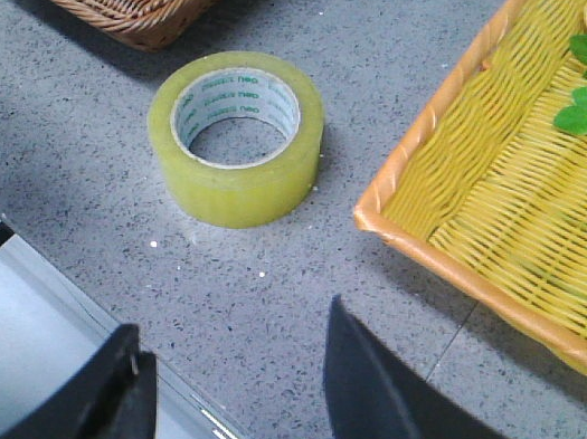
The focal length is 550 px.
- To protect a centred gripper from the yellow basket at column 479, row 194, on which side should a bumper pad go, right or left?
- Right.
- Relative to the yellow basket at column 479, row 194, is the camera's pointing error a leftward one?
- Yes.
